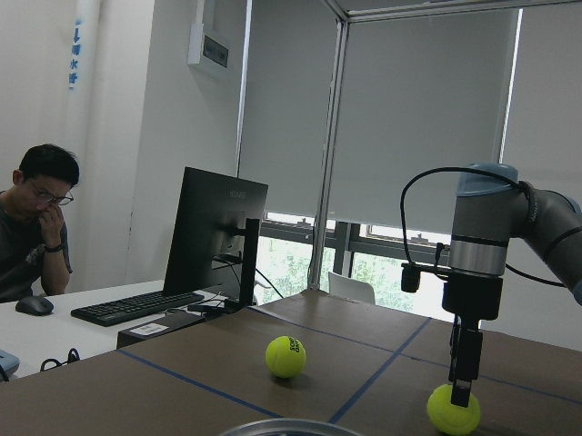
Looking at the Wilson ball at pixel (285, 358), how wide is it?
6.8 centimeters
